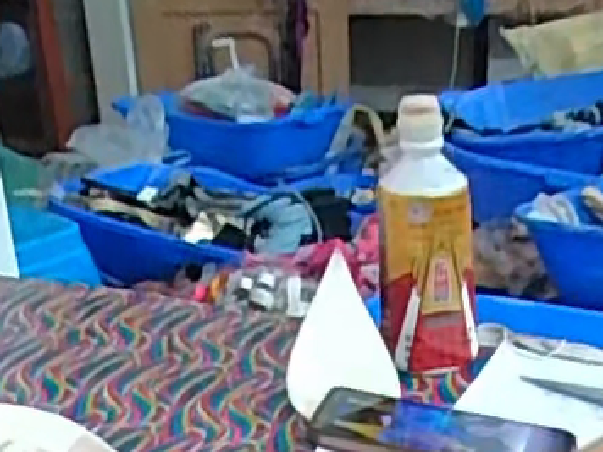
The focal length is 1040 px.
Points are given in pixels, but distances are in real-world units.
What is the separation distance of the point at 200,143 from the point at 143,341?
1931 millimetres

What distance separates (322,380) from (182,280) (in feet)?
4.252

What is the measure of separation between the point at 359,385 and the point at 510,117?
189.8cm

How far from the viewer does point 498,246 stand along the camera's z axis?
2.258m

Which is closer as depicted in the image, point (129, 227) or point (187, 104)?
point (129, 227)

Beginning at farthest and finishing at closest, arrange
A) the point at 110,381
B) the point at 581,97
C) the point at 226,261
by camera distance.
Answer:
1. the point at 581,97
2. the point at 226,261
3. the point at 110,381

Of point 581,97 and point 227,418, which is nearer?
point 227,418

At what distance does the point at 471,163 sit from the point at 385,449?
5.027 feet

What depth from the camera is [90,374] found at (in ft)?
2.622

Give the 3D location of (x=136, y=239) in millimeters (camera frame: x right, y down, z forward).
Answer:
(-314, 28, 2006)

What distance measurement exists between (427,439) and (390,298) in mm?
225

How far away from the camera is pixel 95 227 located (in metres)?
2.014

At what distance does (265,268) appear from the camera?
6.082ft

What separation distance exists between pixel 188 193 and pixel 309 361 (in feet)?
5.074

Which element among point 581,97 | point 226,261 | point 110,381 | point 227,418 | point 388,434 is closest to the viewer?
point 388,434

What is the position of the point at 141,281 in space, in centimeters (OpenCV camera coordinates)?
(-31.3, 11.1, 204.8)

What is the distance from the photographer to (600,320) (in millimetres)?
1372

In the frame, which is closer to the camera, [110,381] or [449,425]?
[449,425]

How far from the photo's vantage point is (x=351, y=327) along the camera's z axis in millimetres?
727

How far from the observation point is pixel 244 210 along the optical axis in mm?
2142

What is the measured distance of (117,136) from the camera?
2.651m

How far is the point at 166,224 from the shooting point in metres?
2.054

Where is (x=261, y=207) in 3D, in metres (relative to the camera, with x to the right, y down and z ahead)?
(-0.081, -0.037, 2.147)
